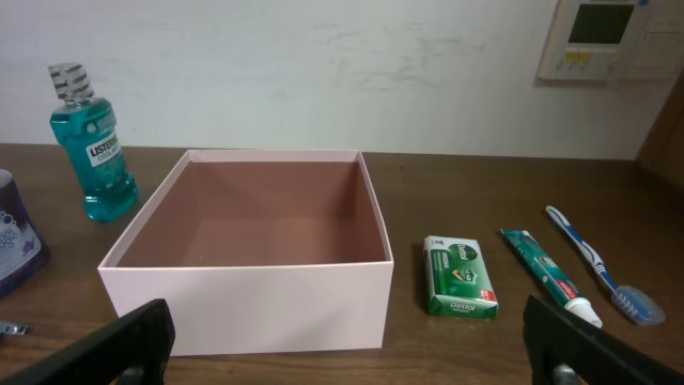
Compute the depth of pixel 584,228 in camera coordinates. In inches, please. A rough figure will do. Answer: 17 in
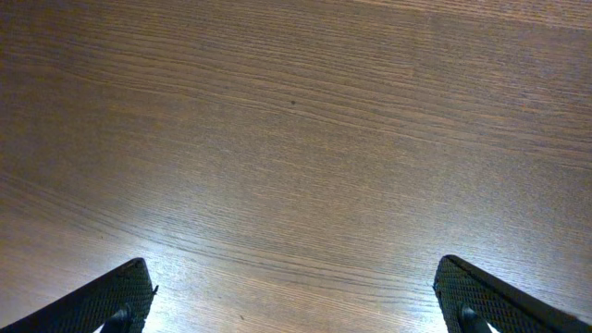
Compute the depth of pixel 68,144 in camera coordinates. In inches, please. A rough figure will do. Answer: 13 in
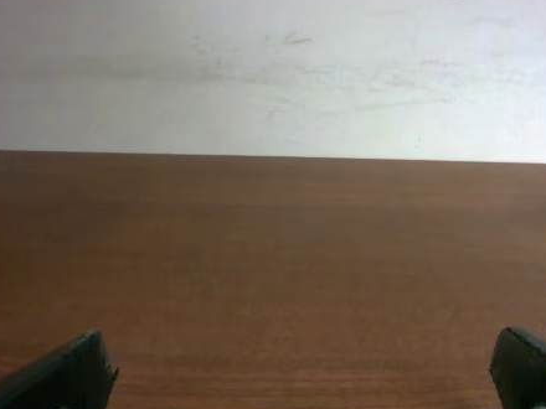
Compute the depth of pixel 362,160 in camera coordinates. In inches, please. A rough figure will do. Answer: 24 in
